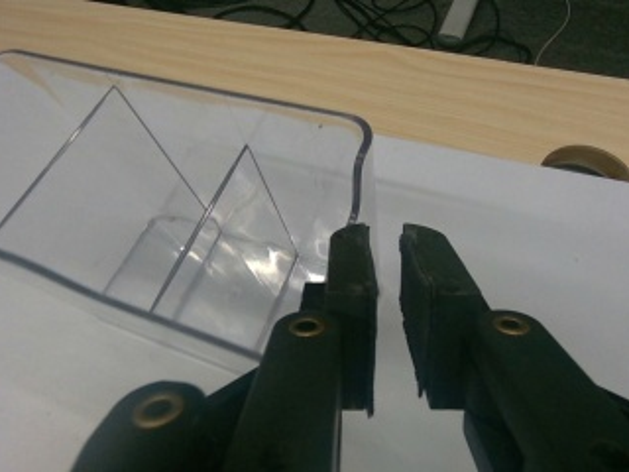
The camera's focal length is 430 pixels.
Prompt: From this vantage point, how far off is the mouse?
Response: not in view

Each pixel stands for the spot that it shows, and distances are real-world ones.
Prompt: How distant is point [213, 303] from point [586, 30]?
Response: 129.5 centimetres

Prompt: How far off is point [61, 236] from whoever took this picture?
Response: 23.4 centimetres

